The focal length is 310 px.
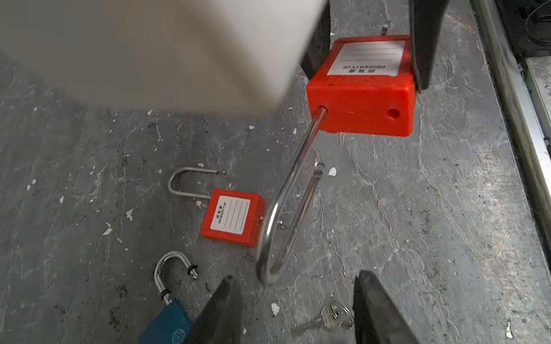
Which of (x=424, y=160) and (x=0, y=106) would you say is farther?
(x=0, y=106)

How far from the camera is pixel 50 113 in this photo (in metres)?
0.416

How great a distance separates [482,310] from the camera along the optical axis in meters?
0.226

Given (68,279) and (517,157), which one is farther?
(68,279)

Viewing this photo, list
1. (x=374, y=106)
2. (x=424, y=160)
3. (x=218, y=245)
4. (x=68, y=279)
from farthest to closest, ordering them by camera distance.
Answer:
(x=68, y=279) → (x=218, y=245) → (x=424, y=160) → (x=374, y=106)

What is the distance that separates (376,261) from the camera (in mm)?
254

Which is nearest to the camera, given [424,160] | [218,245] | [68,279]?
[424,160]

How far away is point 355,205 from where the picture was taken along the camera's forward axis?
0.272m

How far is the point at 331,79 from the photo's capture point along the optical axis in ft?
0.377

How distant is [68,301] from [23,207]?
0.413ft

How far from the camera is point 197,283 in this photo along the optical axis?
289 mm

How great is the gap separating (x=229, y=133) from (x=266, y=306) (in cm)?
15.5

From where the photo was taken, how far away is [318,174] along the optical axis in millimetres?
283

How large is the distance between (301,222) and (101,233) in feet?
0.652

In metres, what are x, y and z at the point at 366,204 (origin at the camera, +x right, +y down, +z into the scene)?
(0.077, 0.024, 0.269)

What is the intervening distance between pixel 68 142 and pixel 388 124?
39.8 cm

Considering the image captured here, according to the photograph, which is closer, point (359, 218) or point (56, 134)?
point (359, 218)

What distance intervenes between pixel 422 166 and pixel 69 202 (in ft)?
1.166

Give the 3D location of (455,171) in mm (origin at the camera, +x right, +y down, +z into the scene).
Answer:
(151, -1, 257)

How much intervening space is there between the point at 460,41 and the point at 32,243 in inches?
18.75

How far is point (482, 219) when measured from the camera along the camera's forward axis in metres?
0.242

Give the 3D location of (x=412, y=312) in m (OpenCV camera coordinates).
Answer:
(0.098, 0.092, 0.237)

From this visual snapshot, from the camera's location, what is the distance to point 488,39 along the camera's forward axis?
11.38 inches
